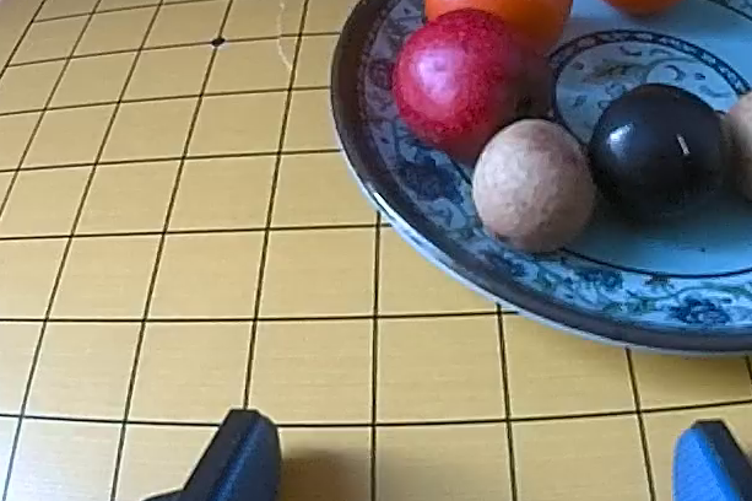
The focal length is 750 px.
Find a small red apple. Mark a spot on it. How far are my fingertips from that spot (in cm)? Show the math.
Where the fingertips would meet: pixel (473, 430), depth: about 13.1 cm
Small red apple: pixel (466, 70), depth: about 14.0 cm
Forward = object depth - fingertip depth = 14.0 - 13.1 = 0.9 cm
Right of the fingertips: about -0.1 cm
Down from the fingertips: about -6.6 cm
Total distance = sqrt(forward^2 + right^2 + down^2) = sqrt(0.9^2 + (-0.1)^2 + (-6.6)^2) = 6.7 cm
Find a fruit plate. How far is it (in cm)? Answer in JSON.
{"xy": [725, 280], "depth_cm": 14.3}
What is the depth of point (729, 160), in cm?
14.8
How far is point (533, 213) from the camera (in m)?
0.133
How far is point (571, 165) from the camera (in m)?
0.133
